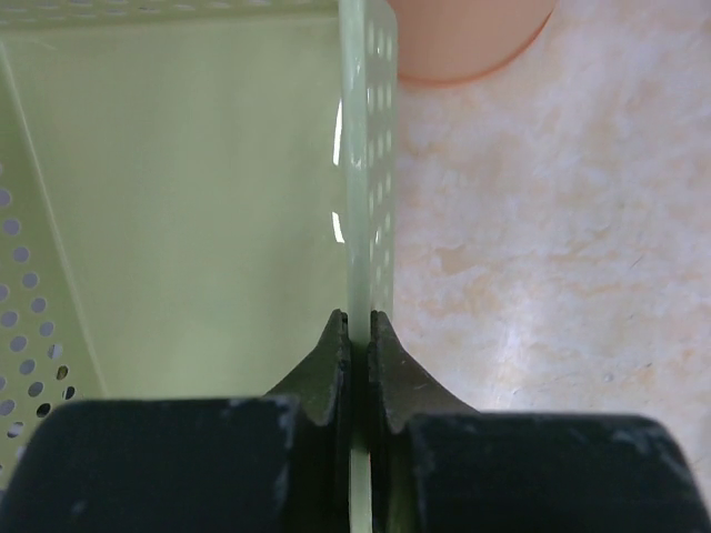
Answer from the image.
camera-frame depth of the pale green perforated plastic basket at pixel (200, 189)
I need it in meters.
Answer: 0.23 m
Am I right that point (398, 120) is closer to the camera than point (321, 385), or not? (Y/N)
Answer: N
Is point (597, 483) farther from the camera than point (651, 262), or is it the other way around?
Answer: point (651, 262)
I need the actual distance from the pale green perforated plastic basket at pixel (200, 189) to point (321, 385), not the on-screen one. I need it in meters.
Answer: 0.17 m
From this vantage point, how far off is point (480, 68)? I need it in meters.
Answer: 0.41 m
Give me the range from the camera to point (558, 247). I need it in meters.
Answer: 0.43 m
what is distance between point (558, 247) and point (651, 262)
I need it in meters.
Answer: 0.10 m
